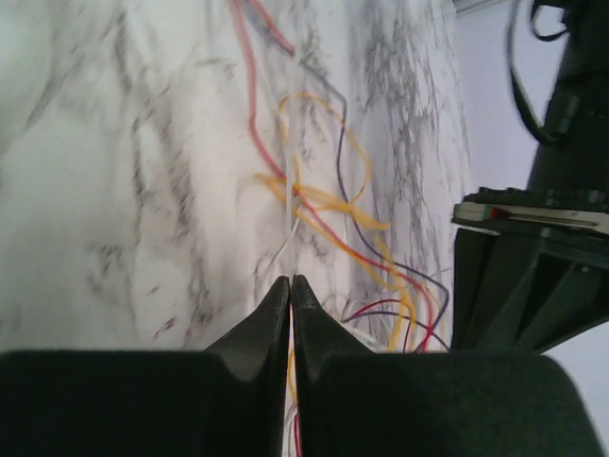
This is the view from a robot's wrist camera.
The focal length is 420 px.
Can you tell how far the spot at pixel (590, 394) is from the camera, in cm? I'd say 59 cm.
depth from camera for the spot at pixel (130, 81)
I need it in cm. 16 cm, roughly.
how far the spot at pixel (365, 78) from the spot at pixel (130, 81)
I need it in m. Roughly 0.24 m.
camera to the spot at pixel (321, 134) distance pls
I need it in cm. It's roughly 28 cm from the lens.
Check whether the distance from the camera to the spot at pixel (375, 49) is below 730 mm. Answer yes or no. yes
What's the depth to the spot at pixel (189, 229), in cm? Close to 17 cm.
